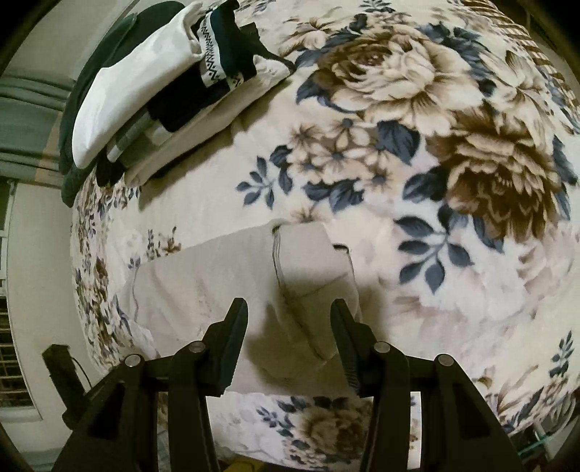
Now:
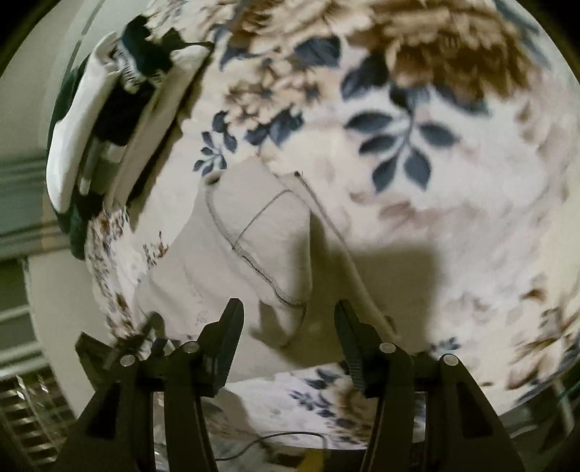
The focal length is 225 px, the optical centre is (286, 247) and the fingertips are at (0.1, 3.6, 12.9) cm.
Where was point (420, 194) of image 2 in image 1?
[429, 295]
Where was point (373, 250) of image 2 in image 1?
[380, 323]
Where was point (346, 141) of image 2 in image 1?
[391, 234]
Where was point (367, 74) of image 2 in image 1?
[429, 184]
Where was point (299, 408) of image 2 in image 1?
[262, 423]
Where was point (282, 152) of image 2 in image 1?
[335, 219]
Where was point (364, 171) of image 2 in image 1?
[396, 264]
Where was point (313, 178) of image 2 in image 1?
[354, 253]
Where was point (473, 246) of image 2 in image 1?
[450, 339]
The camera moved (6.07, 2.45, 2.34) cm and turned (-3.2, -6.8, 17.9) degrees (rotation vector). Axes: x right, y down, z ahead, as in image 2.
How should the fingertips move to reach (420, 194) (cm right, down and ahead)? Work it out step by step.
In image 1: (429, 295)
Lens distortion: too large to triangulate
Depth by eye ≈ 12.6 cm
Right of the camera ≈ 8.9 cm
Down from the camera ≈ -3.6 cm
From the fingertips = (right, down, depth) - fingertips = (8.9, -3.6, 12.6) - (0.1, 3.6, 12.9) = (8.8, -7.2, -0.3) cm
Would closing now pinch that exact spot? no
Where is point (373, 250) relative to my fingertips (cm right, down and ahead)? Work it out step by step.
In image 1: (380, 323)
Lens distortion: too large to triangulate
Depth by eye ≈ 15.2 cm
Right of the camera ≈ 6.3 cm
Down from the camera ≈ 0.2 cm
From the fingertips = (right, down, depth) - fingertips = (6.3, 0.2, 15.2) - (0.1, 3.6, 12.9) = (6.2, -3.4, 2.3) cm
Would closing now pinch that exact spot? no
